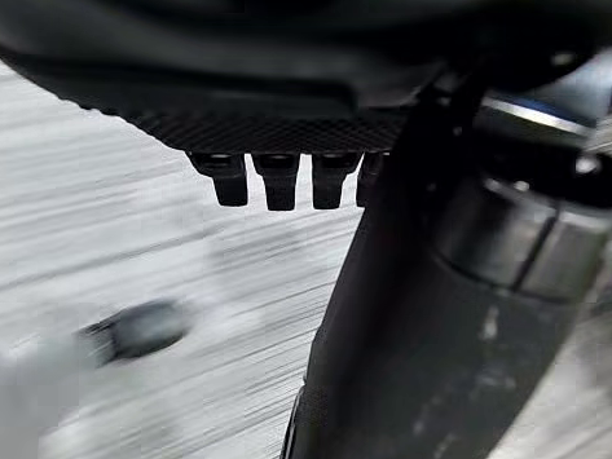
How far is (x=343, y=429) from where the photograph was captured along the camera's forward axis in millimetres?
60

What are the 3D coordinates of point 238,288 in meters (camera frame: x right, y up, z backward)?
(-0.105, -0.095, -0.605)

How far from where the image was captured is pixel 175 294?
575 mm

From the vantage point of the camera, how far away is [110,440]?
50.9cm

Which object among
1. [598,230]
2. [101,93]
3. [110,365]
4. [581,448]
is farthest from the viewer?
[581,448]

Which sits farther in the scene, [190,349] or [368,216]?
[190,349]

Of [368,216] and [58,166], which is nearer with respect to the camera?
[368,216]

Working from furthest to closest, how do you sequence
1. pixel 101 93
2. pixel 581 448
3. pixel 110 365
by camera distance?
pixel 581 448 → pixel 110 365 → pixel 101 93

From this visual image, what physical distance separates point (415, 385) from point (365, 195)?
88 millimetres

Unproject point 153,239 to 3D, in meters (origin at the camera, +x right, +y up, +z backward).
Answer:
(-0.227, -0.017, -0.583)

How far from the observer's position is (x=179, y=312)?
1.873 ft

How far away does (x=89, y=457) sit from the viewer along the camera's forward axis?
497 mm

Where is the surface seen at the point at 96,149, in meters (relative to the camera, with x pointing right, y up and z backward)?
(-0.309, 0.116, -0.589)

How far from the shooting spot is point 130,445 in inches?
20.31

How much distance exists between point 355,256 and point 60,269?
592mm

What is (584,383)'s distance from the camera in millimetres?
765

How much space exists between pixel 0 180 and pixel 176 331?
31.5cm

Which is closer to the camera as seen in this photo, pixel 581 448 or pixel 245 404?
pixel 245 404

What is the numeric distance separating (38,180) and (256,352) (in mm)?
397

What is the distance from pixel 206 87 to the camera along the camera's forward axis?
0.188ft

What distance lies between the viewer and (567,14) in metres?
0.044

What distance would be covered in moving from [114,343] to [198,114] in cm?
55.7
